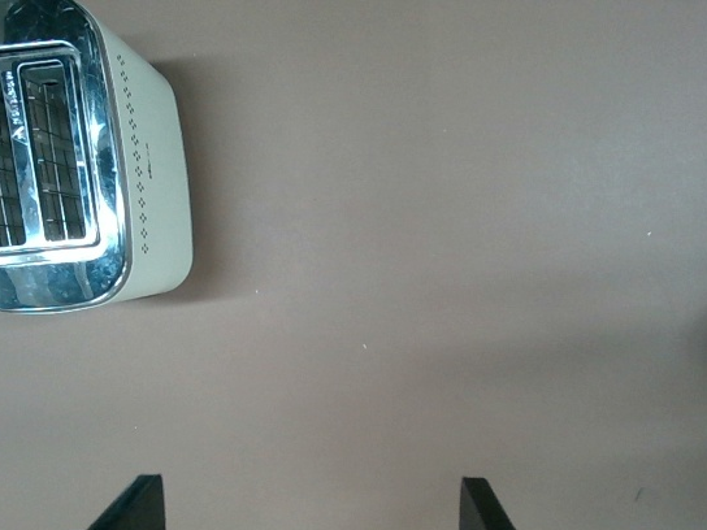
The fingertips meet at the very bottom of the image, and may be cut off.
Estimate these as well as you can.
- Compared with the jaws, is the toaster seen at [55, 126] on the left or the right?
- From what I can see, left.
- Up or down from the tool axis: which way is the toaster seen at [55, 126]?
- You'd move up.
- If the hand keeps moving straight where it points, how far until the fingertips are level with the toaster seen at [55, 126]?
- 27.9 centimeters.
